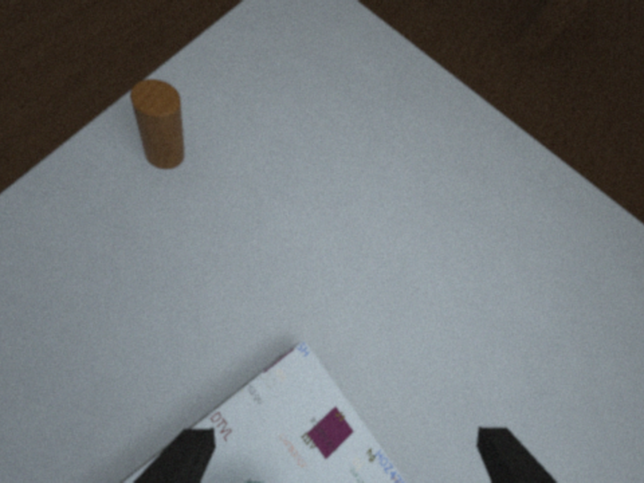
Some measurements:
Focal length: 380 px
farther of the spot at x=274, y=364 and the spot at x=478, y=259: the spot at x=478, y=259
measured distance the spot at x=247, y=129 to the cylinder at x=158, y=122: 10.4 centimeters
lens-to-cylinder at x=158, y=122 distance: 27.0 centimeters
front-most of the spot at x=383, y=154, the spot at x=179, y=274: the spot at x=179, y=274
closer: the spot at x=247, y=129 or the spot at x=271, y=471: the spot at x=271, y=471
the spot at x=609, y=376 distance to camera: 38.6 centimeters
